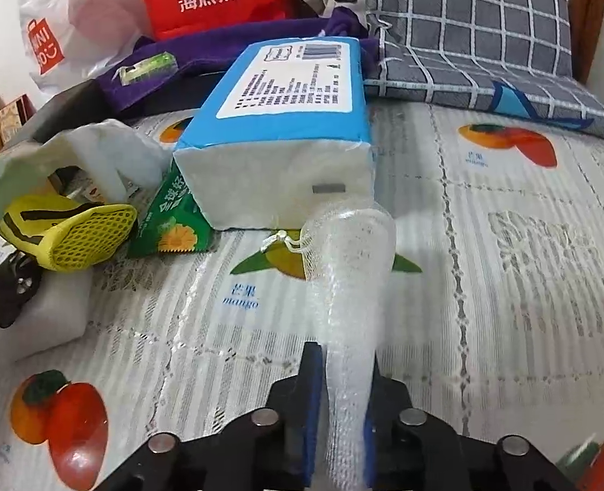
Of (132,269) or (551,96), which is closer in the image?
(132,269)

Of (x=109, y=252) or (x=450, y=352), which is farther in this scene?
(x=109, y=252)

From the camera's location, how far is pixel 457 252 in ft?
0.498

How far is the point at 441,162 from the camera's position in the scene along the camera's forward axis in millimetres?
198

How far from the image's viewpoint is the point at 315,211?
0.530 ft

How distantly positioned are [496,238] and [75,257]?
0.700ft

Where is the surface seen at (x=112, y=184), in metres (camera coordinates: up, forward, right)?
(0.038, 0.176, -0.115)

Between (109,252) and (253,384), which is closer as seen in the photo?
(253,384)

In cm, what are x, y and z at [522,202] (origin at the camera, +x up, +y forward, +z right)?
(2.9, 17.0, 13.2)

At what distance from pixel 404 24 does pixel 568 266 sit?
313mm

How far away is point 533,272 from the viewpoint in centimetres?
13.8

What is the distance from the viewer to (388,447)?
0.201 ft

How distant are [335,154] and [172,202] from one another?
10.8 cm

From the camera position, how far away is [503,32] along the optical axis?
285mm

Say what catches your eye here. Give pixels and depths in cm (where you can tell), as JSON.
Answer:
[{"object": "black clip", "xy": [12, 293]}, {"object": "clear bubble-wrap pouch", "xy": [350, 279]}, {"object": "green packet", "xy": [169, 224], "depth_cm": 17.6}, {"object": "yellow mesh sock", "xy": [66, 229]}, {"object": "fruit-print cloth", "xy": [549, 279], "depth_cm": 13.4}, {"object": "white foam block", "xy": [45, 332]}]

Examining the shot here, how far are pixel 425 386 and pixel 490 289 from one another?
5.8 cm

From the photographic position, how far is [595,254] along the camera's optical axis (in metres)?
0.139

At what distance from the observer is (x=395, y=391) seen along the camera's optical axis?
0.080 metres
